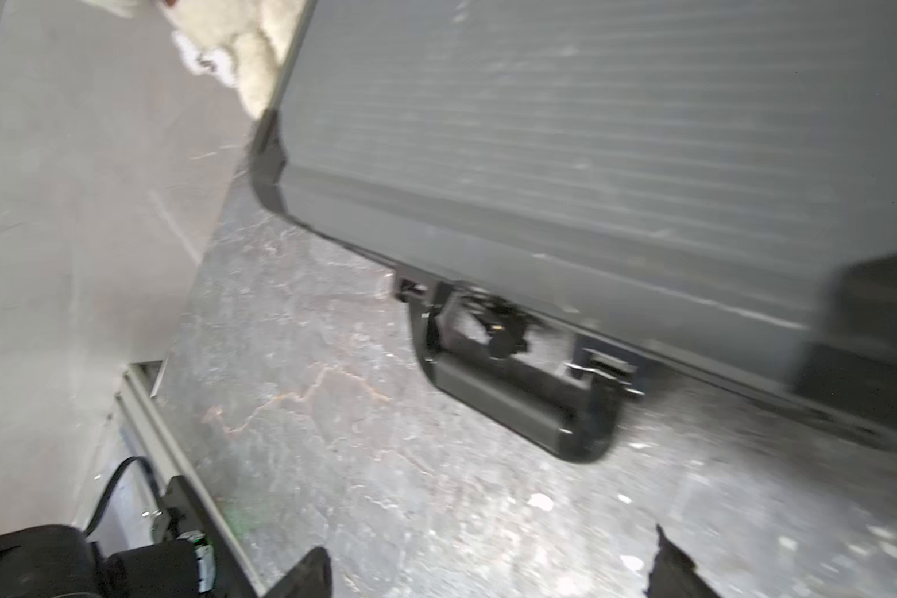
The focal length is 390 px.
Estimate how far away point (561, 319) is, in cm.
12.0
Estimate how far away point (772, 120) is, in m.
0.09
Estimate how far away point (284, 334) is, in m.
0.36
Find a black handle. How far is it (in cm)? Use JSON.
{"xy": [564, 417], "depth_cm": 19.3}
